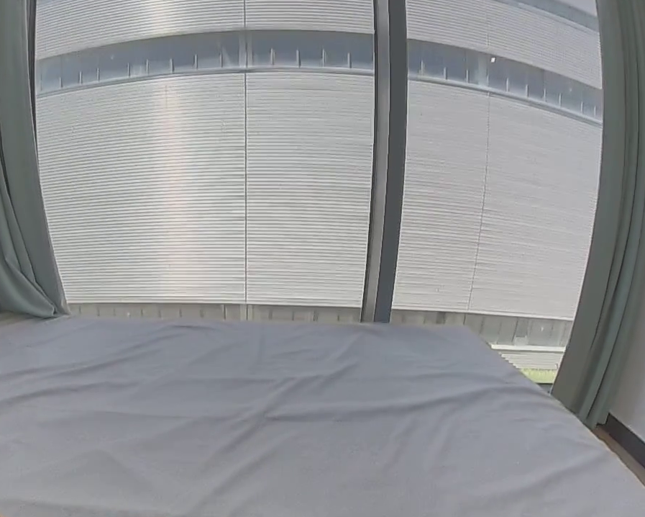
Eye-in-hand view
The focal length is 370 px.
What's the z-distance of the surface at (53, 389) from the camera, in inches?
Depth: 27.3 inches.
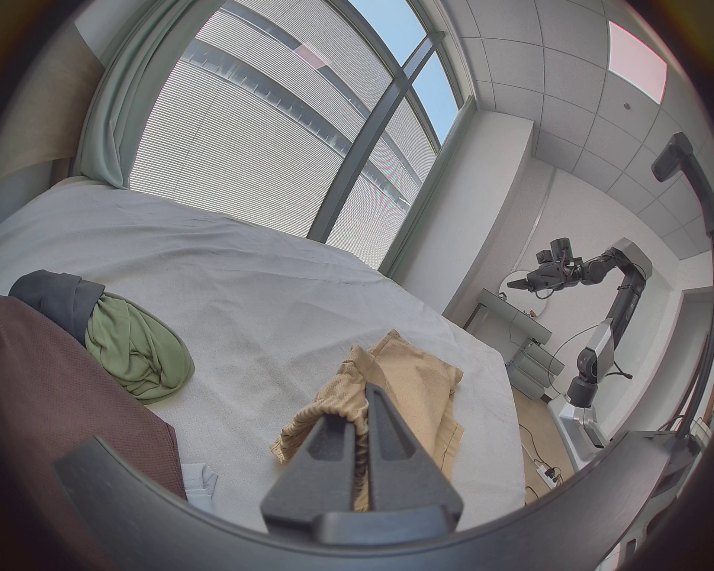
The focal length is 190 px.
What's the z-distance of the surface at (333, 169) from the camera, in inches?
Depth: 52.6 inches.
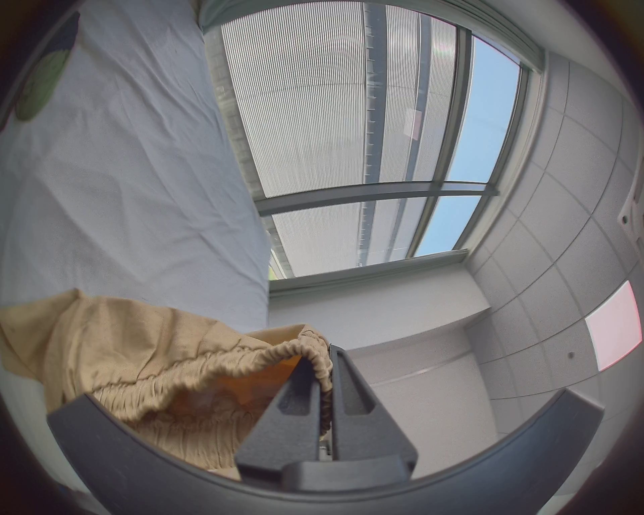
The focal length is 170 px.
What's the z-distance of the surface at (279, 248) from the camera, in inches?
Depth: 65.9 inches.
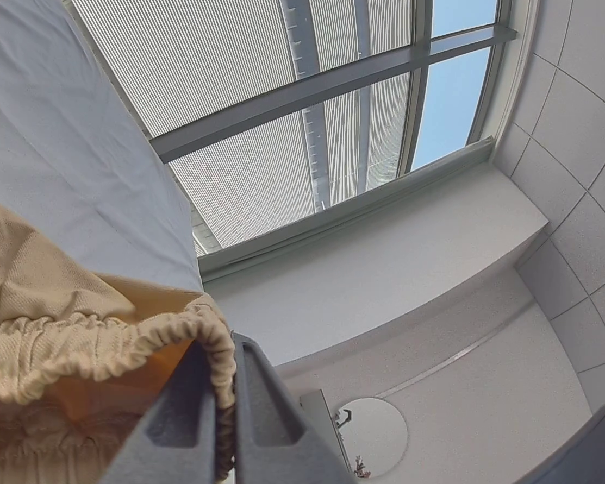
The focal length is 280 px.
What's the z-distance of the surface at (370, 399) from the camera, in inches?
Depth: 89.4 inches.
